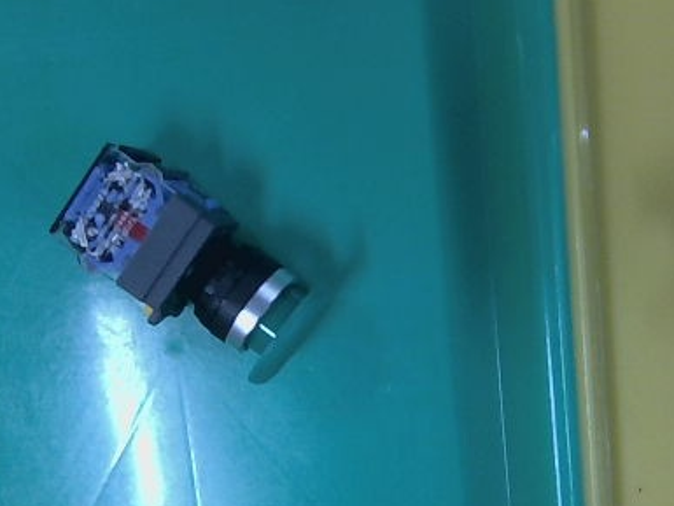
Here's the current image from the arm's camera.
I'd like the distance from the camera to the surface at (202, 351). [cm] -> 27.3 centimetres
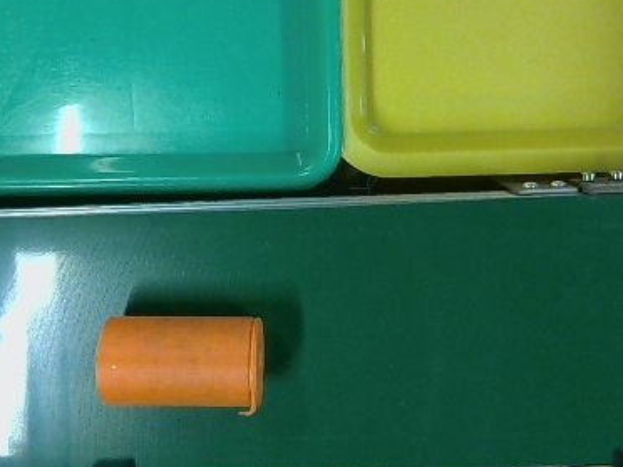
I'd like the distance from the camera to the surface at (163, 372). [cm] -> 40.5 centimetres
